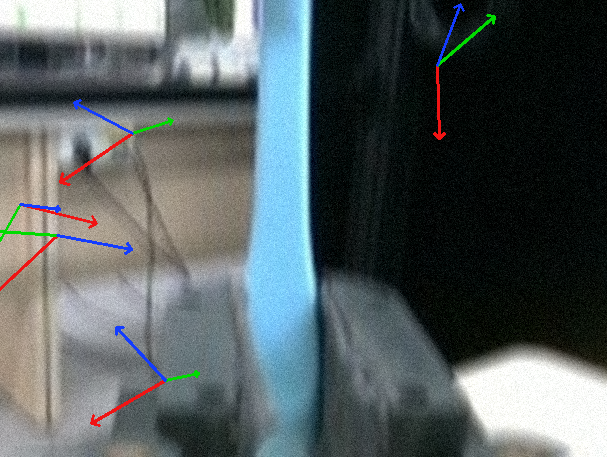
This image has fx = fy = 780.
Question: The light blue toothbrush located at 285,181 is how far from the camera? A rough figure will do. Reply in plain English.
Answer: That's 0.1m.

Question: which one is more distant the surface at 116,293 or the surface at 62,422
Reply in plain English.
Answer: It's the surface at 116,293.

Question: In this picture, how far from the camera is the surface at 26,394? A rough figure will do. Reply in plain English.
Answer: Somewhere near 1.6m.

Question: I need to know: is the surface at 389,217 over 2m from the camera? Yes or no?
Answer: No

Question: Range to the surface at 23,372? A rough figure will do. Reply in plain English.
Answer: About 1.6m.

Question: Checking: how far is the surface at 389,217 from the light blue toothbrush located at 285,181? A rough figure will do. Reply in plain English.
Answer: Looks like 1.3m.

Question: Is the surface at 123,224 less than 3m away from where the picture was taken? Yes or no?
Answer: Yes

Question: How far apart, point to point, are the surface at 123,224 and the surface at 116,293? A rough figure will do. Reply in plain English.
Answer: Best guess: 0.5m.

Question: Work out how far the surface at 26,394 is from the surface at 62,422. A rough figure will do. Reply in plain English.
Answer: Approximately 0.1m.

